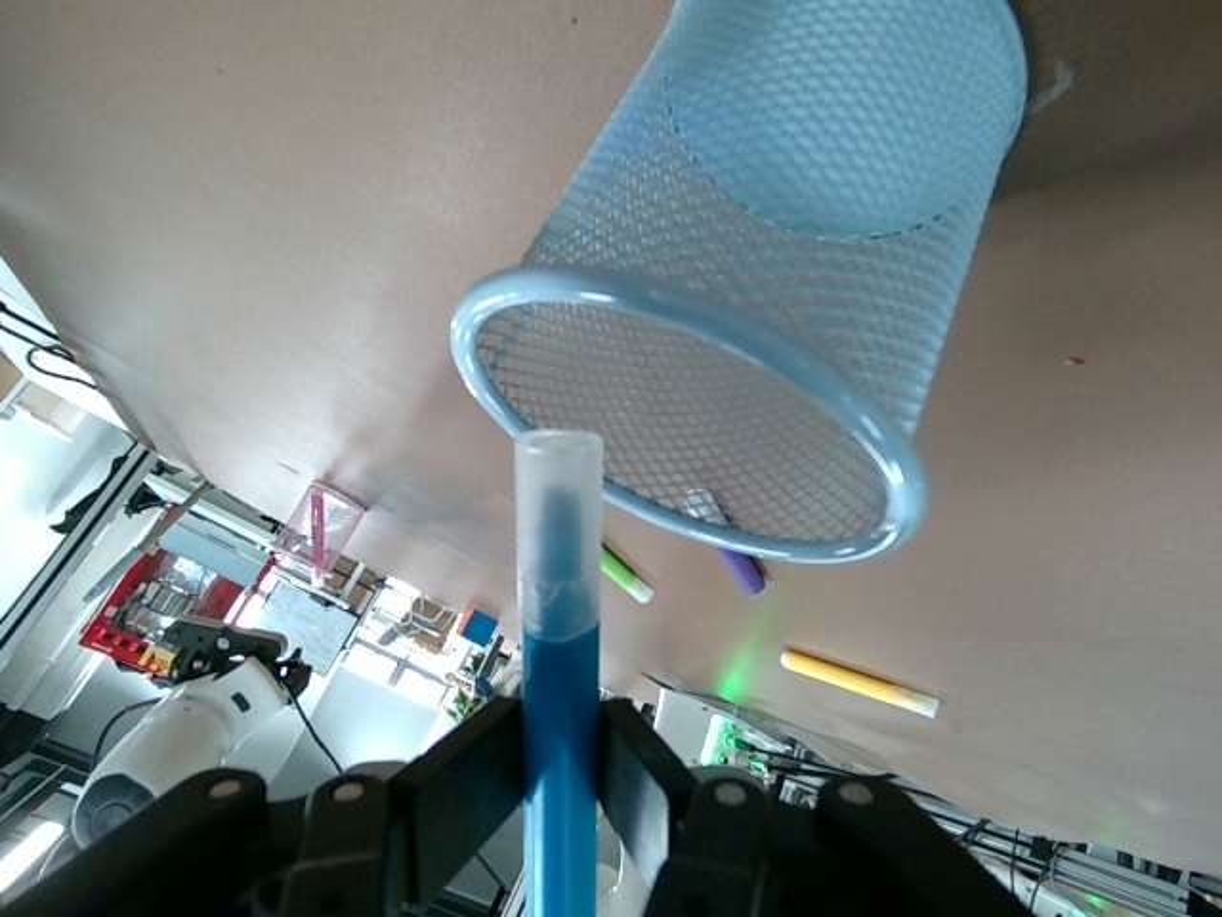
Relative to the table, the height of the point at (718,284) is 8.7 cm.
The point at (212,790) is 17.5 cm above the table.
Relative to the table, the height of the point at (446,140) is 0.0 cm.
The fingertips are 14.7 cm off the table.
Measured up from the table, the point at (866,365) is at 8.6 cm.
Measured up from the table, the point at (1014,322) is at 0.0 cm.
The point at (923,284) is 6.4 cm above the table.
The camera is 14.8 cm above the table.
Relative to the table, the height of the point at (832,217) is 5.8 cm.
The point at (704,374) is 6.3 cm above the table.
